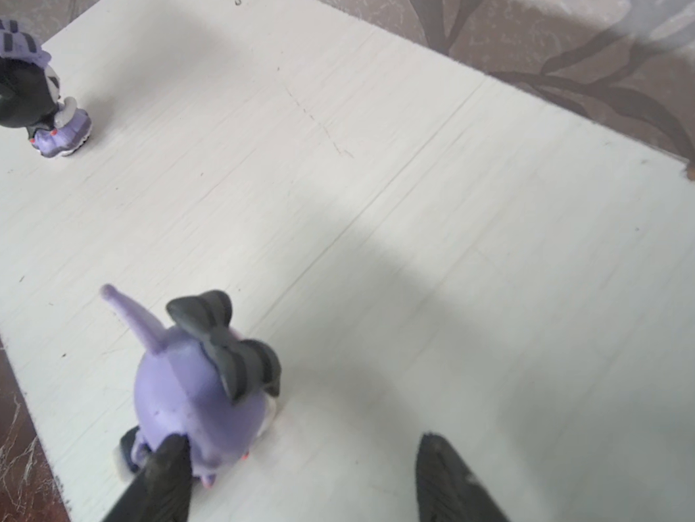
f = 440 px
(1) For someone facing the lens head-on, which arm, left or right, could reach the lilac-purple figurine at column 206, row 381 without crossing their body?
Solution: right
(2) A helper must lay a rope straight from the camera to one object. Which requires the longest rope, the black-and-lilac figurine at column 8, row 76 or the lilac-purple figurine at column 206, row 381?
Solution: the black-and-lilac figurine
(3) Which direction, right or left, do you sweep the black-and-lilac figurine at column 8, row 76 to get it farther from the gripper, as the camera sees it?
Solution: left
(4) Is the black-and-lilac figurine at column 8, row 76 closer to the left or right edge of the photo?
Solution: left
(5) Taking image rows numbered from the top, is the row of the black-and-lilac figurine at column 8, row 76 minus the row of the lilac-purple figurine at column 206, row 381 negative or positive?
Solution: negative
